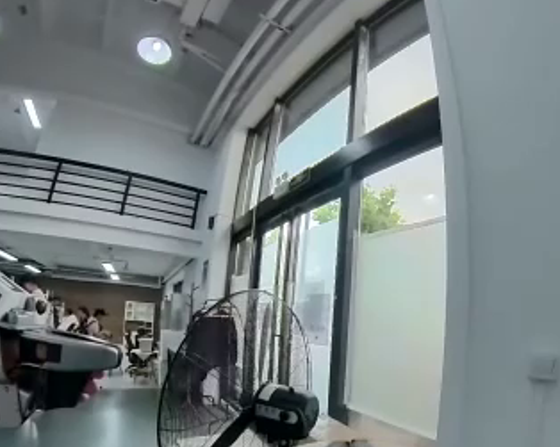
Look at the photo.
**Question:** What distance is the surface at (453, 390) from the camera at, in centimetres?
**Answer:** About 70.8 cm from the camera.

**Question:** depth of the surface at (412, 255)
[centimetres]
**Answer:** Somewhere near 139.2 cm.

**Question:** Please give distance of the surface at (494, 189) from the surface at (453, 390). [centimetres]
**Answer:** I'd say 78.5 cm.

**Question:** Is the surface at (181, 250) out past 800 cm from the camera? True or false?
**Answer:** false

